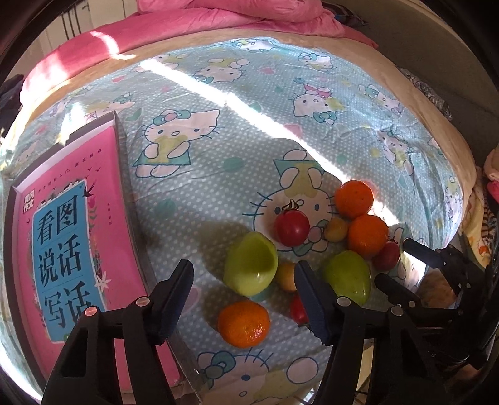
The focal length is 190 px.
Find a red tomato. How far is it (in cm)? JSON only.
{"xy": [292, 227], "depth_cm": 15.4}
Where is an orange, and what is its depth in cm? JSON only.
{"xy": [244, 324], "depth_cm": 11.7}
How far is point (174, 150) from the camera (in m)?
0.192
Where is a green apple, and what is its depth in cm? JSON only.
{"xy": [251, 268], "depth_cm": 13.0}
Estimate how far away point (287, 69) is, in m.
0.290
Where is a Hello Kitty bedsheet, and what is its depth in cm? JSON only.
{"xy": [218, 150], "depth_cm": 19.8}
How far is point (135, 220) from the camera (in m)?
0.144
